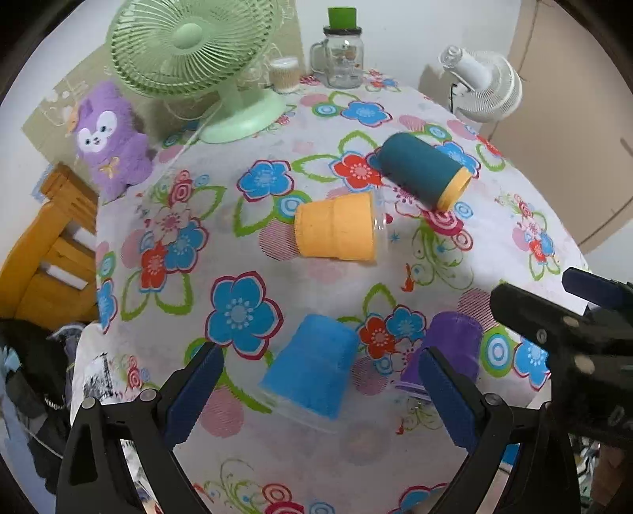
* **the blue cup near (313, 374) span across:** 54mm
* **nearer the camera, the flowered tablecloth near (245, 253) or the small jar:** The flowered tablecloth
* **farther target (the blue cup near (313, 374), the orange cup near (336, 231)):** The orange cup
